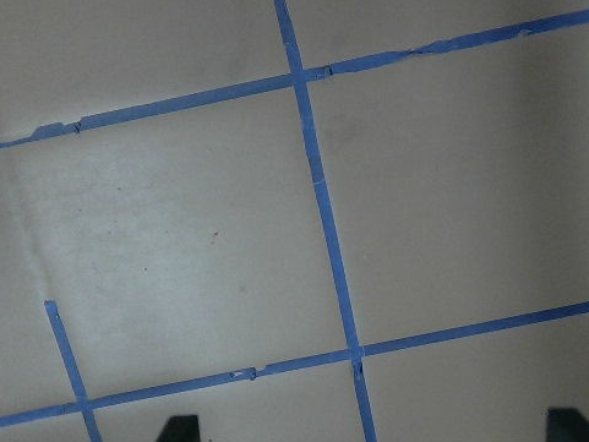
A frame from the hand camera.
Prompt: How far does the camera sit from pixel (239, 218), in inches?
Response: 18.7 in

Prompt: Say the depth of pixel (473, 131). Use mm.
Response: 450 mm

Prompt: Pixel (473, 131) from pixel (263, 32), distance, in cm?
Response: 18.2 cm

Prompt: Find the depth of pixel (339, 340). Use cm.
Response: 49.8 cm

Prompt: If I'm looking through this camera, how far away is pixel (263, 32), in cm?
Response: 43.9 cm

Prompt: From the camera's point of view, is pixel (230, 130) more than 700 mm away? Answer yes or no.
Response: no

